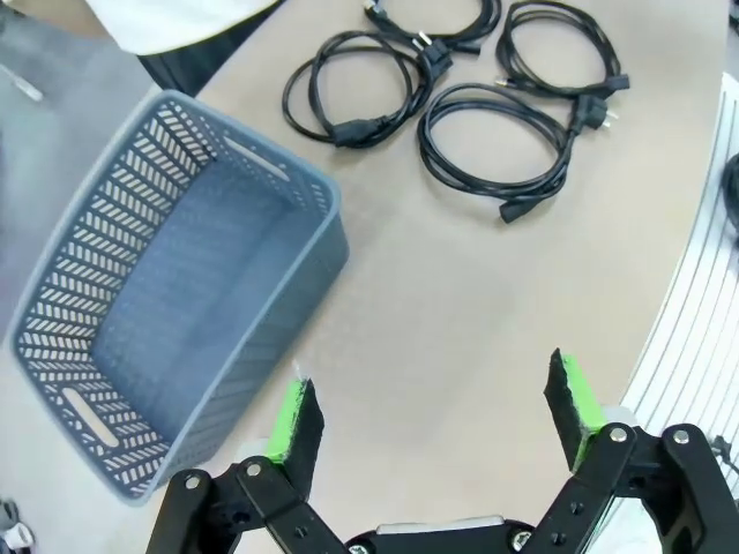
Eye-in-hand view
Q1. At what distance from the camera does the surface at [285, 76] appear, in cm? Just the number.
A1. 46.2

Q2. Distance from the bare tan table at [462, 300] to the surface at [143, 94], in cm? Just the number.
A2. 187.9

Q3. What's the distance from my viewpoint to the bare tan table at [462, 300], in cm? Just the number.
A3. 39.2

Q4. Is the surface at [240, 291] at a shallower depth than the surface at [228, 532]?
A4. no

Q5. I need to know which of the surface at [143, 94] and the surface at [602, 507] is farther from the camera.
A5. surface at [143, 94]

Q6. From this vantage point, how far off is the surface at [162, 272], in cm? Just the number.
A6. 42.5

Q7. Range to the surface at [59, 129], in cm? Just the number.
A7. 164.3

